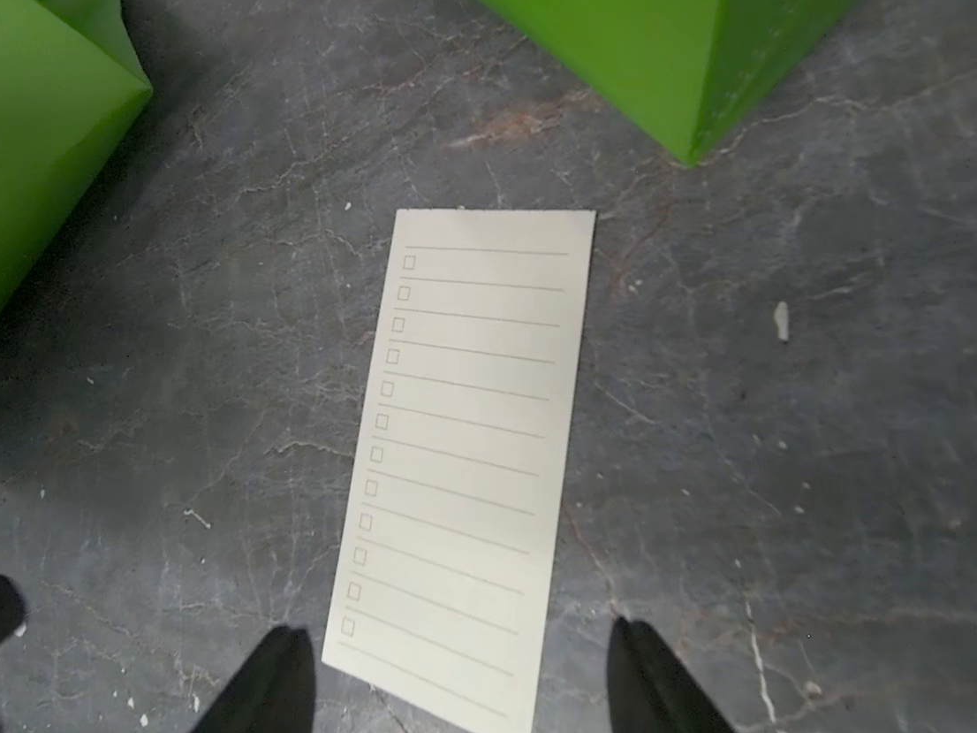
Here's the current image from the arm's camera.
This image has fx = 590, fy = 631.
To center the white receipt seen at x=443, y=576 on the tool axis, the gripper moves 0.01 m to the left and 0.05 m down.
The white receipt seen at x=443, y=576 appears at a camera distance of 0.17 m.
